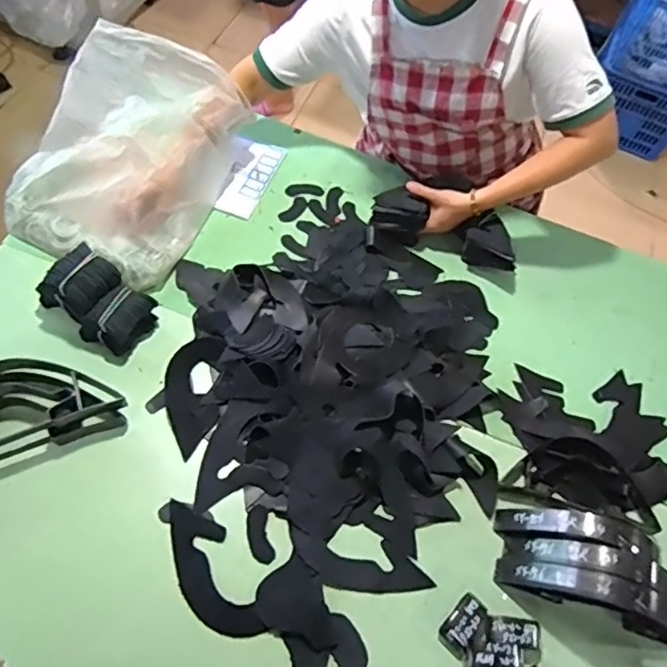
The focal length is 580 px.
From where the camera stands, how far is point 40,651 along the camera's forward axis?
70.3cm

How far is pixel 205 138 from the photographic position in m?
1.01

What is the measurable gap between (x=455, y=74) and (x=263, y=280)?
18.24 inches

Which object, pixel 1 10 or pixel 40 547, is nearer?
pixel 40 547

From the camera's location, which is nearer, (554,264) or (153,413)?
(153,413)

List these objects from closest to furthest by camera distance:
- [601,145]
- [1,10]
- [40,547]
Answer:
[40,547]
[601,145]
[1,10]

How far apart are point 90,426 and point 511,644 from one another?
0.62 m

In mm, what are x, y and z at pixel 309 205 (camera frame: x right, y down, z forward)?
(-46, -247, 1115)

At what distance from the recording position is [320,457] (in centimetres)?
81.1

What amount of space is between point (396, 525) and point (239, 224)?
0.59 metres

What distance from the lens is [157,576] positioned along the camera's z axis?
2.443ft

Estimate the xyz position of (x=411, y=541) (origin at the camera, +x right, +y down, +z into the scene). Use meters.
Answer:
(0.109, 0.291, 0.809)

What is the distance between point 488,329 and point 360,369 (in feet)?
0.95

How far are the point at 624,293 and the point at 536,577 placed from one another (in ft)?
1.98

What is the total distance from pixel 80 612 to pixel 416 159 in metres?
0.95

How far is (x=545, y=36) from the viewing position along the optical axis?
2.909 feet

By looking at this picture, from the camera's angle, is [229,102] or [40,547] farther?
[229,102]

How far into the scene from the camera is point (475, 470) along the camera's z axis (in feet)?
2.85

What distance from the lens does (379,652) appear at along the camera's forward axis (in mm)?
726

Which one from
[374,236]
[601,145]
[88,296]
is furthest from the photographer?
[374,236]

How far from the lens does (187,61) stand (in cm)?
105.0

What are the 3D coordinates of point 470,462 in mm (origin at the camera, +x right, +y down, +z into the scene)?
(208, 196, 875)

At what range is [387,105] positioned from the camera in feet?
3.38
